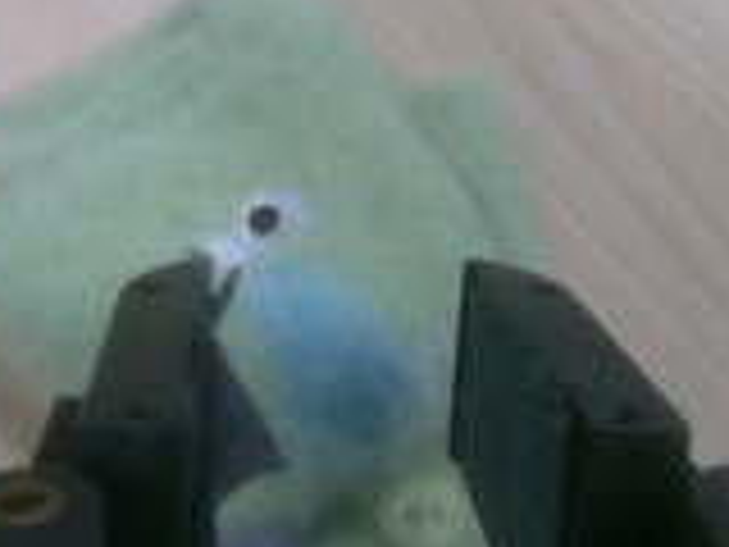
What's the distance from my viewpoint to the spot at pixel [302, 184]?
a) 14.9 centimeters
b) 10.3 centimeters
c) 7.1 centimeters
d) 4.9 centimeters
a) 14.9 centimeters
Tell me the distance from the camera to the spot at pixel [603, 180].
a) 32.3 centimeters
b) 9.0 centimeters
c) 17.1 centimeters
c) 17.1 centimeters
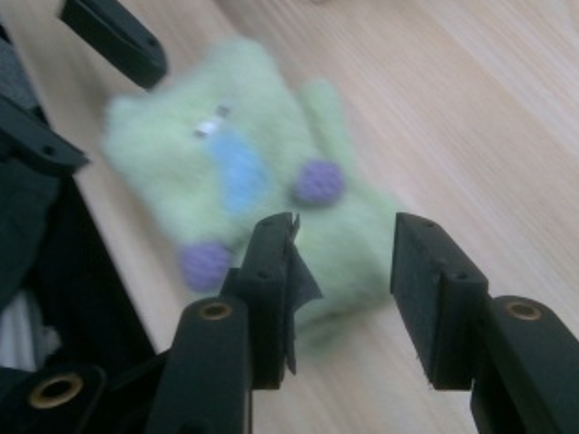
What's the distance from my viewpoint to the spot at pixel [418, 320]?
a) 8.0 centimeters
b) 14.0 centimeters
a) 8.0 centimeters
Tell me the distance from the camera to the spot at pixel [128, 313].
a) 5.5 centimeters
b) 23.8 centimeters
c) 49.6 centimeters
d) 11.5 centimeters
b) 23.8 centimeters
